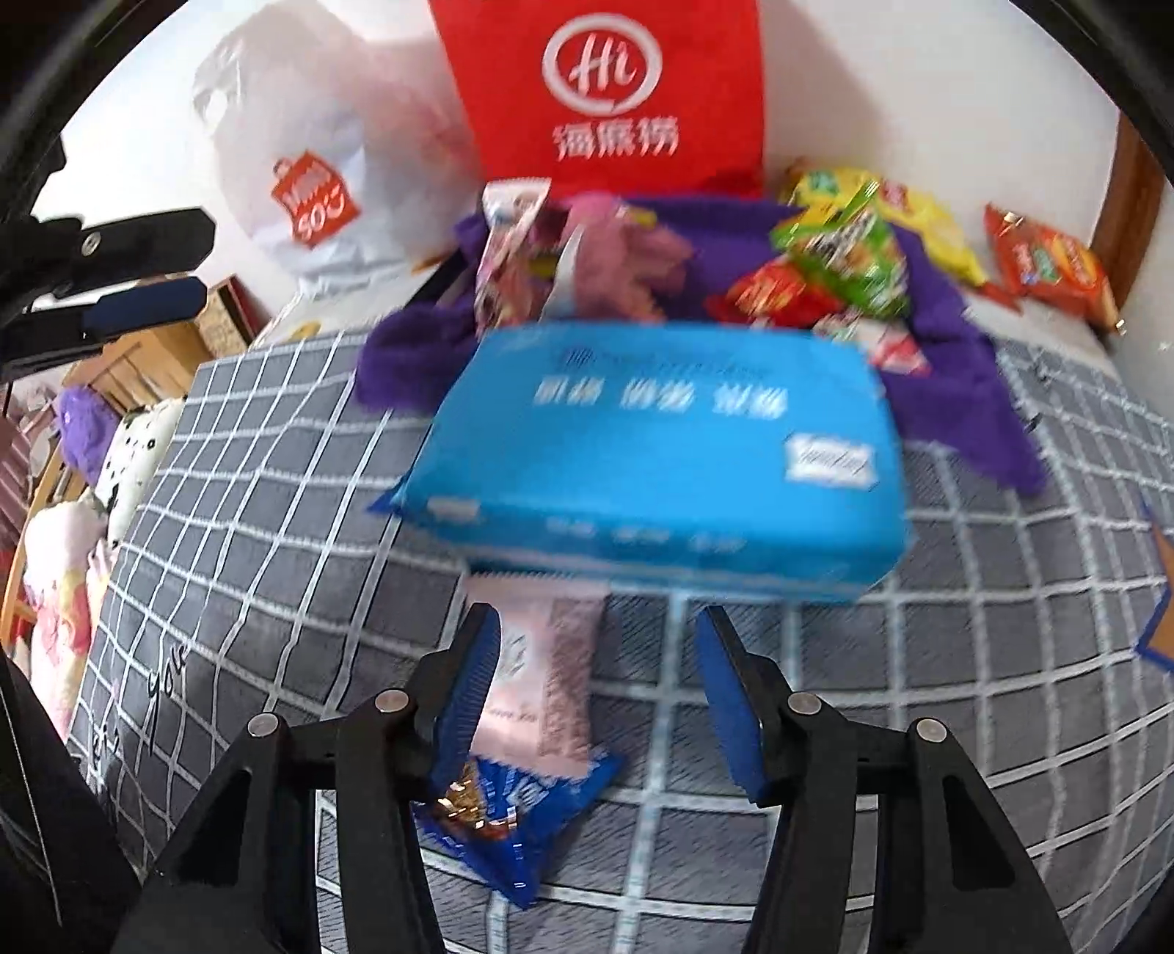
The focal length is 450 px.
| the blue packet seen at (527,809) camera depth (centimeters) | 11 |
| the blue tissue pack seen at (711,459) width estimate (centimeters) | 9 |
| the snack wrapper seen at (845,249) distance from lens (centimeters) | 18 |
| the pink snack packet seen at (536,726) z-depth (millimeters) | 122 |
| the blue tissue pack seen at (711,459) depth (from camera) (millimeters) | 121 |
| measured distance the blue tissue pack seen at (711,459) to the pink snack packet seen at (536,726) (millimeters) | 93 |
